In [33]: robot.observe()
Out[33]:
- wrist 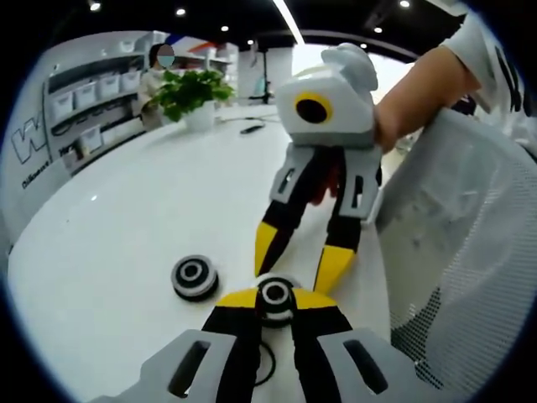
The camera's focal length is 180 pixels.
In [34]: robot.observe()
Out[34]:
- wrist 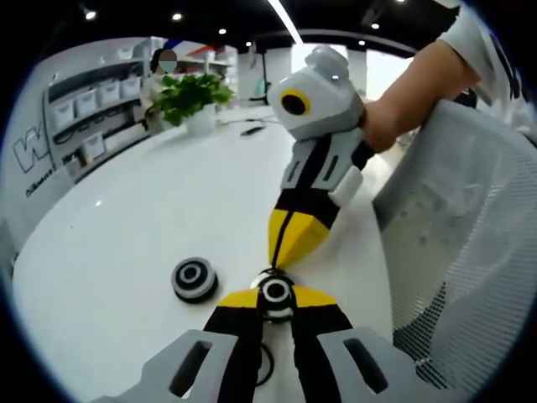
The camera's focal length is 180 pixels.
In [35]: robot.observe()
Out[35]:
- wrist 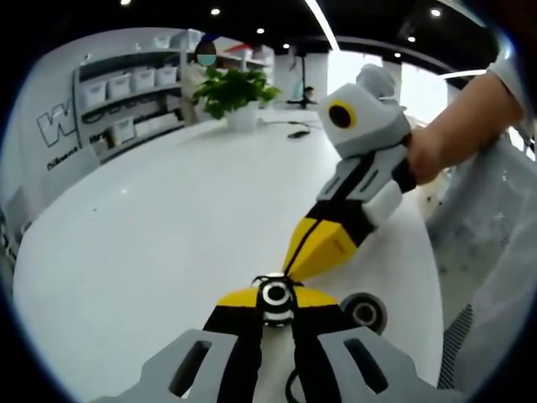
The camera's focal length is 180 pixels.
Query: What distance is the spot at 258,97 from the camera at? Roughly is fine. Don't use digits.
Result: Sixty-four centimetres.
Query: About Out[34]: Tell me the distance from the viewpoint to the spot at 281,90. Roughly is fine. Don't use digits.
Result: Thirteen centimetres.
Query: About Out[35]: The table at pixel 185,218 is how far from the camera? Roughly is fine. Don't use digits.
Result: Twenty-two centimetres.
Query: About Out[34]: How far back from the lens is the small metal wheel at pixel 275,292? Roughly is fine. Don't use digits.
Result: Twelve centimetres.
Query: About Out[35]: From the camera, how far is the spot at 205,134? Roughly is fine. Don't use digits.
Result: Seventy-four centimetres.
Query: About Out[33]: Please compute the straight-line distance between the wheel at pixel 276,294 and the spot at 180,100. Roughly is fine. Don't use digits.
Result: Seventy-six centimetres.
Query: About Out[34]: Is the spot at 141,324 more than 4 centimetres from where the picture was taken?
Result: Yes.
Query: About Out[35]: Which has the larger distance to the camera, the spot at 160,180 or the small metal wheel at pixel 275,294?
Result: The spot at 160,180.
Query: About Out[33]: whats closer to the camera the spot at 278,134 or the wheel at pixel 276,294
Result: The wheel at pixel 276,294.
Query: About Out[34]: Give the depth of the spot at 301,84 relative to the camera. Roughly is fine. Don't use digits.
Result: Twelve centimetres.
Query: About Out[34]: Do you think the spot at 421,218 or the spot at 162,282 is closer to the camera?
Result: The spot at 162,282.
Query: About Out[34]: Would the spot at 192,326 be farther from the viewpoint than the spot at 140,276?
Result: No.
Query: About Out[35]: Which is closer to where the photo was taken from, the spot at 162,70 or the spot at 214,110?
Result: The spot at 214,110.
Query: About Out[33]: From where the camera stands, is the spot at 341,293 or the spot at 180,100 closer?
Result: The spot at 341,293.
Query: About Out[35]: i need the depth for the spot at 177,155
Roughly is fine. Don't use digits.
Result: Forty-eight centimetres.
